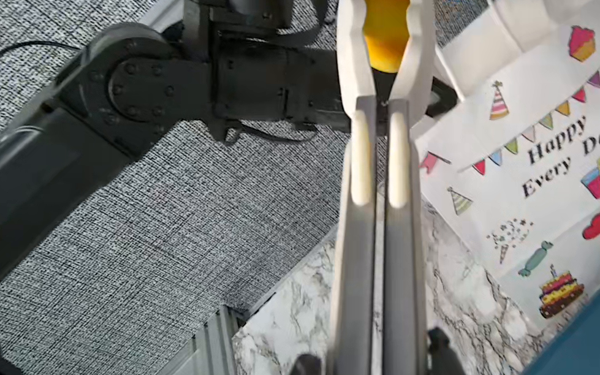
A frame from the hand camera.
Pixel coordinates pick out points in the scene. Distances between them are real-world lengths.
A straight line from point (523, 331) to point (266, 203) would be 43 cm long.
Along the camera's viewing axis, point (20, 73) is 52 cm out.
The direct distance between point (161, 252) and point (501, 119) works out to 58 cm.
Point (162, 293) sits 75 cm from the camera.
Checking point (523, 331) against point (161, 252), the farther from the camera turns out to be point (161, 252).
From the lens, point (501, 119) is about 27 cm away.
The range from the camera to point (75, 72) is 25 cm.
